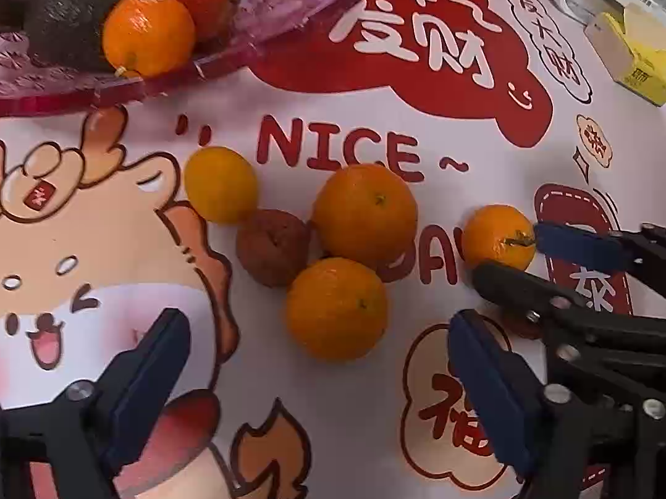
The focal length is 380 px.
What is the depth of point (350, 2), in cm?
15.3
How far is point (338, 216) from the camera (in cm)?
15.3
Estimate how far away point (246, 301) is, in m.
0.158
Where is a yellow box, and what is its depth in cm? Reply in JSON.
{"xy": [613, 38], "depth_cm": 33.6}
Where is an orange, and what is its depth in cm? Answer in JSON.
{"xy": [338, 303], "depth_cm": 13.2}
